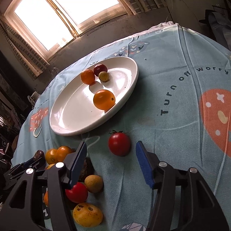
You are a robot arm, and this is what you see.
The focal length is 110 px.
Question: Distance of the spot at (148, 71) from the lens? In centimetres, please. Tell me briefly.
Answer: The range from the camera to the spot at (148, 71) is 20.8 cm.

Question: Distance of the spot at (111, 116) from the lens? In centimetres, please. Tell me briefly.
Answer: The range from the camera to the spot at (111, 116) is 17.2 cm.

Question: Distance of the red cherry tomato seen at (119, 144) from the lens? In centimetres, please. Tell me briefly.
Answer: The range from the camera to the red cherry tomato seen at (119, 144) is 13.3 cm.

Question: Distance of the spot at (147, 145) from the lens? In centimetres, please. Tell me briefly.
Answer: The range from the camera to the spot at (147, 145) is 12.9 cm.

